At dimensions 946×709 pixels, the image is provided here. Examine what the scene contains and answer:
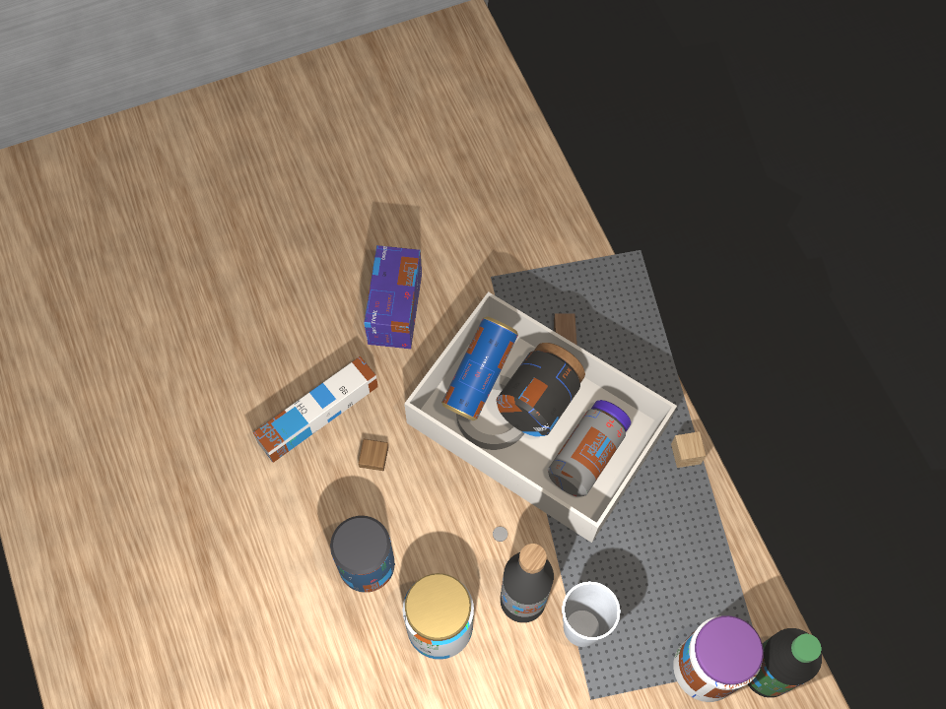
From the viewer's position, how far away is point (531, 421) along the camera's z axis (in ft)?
4.968

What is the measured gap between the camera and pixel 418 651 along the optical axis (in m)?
1.468

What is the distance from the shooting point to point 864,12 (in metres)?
2.660

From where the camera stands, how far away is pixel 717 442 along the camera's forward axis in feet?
7.341

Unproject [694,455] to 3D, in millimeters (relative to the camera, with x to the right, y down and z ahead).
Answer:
(295, 135, 1548)

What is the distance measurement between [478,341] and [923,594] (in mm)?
1106

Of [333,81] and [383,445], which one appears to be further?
[333,81]

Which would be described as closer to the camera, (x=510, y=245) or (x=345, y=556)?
(x=345, y=556)

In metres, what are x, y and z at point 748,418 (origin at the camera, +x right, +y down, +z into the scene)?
(0.536, 0.126, 2.258)

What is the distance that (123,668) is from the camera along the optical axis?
146.5 cm

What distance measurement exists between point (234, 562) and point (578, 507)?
46.1 centimetres

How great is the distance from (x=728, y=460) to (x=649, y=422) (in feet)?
2.228

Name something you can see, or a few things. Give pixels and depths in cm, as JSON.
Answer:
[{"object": "block", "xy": [688, 449], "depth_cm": 155.1}]

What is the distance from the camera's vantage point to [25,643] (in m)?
2.073

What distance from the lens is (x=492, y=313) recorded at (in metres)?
1.639

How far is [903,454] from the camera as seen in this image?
2231 mm

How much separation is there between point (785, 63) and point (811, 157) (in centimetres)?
24.9

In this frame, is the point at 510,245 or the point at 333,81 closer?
the point at 510,245
